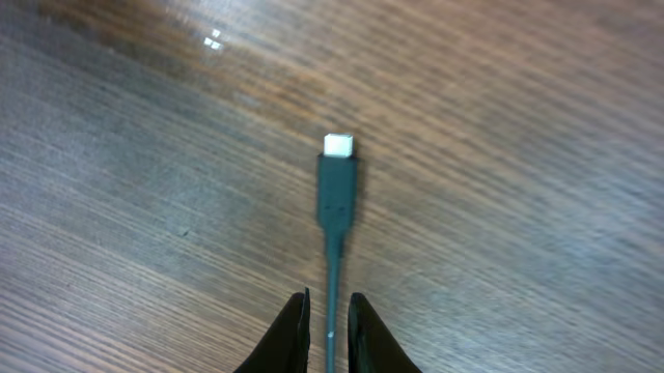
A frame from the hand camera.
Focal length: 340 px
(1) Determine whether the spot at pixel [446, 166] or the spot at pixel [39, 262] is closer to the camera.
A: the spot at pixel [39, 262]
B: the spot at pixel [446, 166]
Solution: B
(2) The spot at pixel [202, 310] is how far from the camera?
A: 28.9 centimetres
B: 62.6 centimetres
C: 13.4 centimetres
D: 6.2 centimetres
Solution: C
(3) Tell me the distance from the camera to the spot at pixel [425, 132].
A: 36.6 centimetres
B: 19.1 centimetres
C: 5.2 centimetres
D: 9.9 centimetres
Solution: D
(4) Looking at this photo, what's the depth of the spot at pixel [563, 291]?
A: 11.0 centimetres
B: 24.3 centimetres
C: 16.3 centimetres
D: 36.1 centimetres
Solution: A
